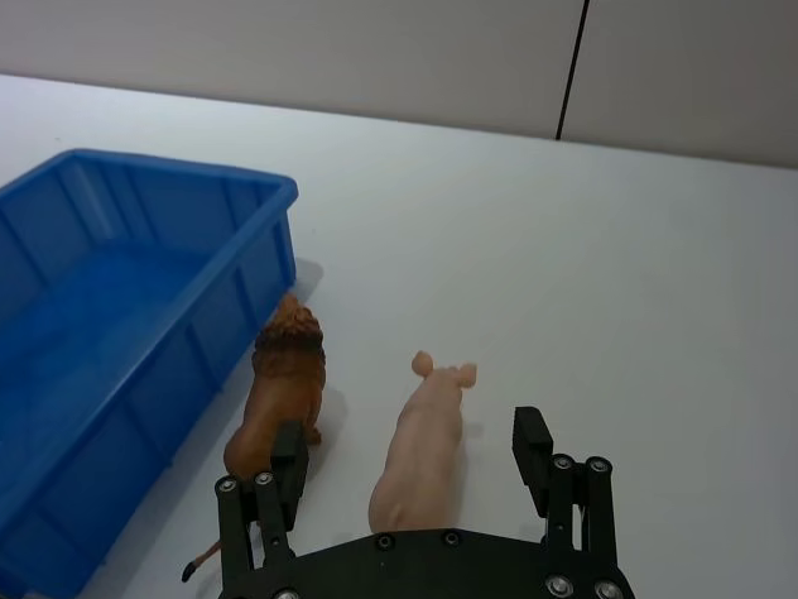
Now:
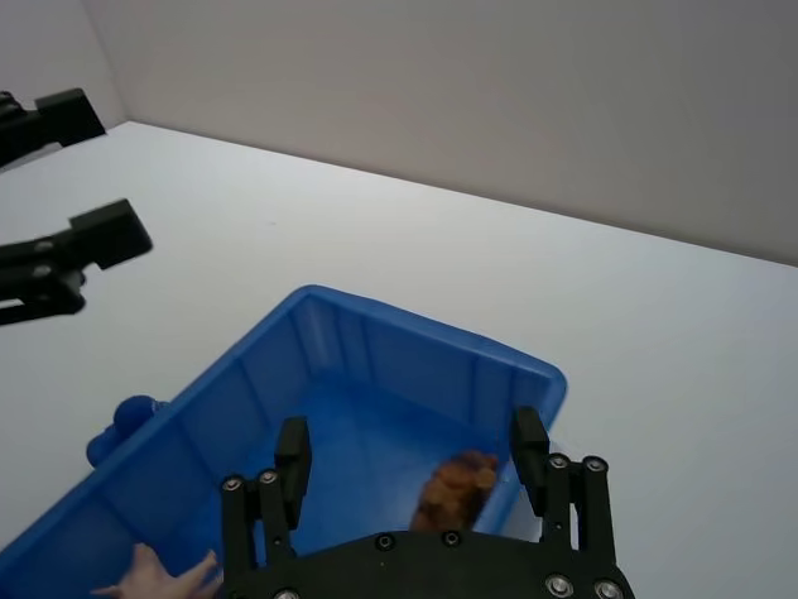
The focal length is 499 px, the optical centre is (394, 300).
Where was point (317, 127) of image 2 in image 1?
[103, 53]
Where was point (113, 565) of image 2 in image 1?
out of view
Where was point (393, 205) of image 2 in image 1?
[186, 119]
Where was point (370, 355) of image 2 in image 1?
[144, 211]
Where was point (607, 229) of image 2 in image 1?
[378, 120]
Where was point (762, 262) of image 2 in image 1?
[494, 131]
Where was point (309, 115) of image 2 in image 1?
[92, 41]
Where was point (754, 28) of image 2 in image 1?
out of view
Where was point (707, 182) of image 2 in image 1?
[444, 67]
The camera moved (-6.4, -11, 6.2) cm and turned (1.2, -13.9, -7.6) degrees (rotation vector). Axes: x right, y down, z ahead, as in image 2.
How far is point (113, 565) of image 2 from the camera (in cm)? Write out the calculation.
Match in image 1: out of view, so can't triangulate
Depth ~ 24.5 cm
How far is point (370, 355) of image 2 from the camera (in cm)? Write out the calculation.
Match in image 1: (144, 211)
Lens distortion: small
Without the rotation = (144, 211) rotated by (-1.2, 13.9, 7.6) degrees = (293, 207)
Parallax in y = 207 - 355 = -148 px
Pixels from centre = 207 - 300 = -93 px
Depth = (focal length * move down - pixels from centre * move ahead) / parallax = (499 * (-11) - (-93) * 6.2) / (-148) = (-5489 - (-576.6)) / (-148) = -4912.4 / (-148) = 33.2 cm
